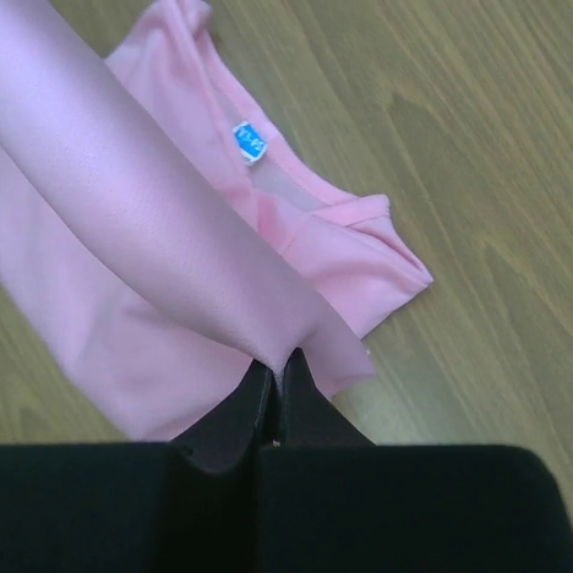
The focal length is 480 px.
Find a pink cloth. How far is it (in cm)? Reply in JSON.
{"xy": [116, 208], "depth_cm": 13.4}
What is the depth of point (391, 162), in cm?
28.7
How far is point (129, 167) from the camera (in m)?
0.137
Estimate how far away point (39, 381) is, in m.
0.275
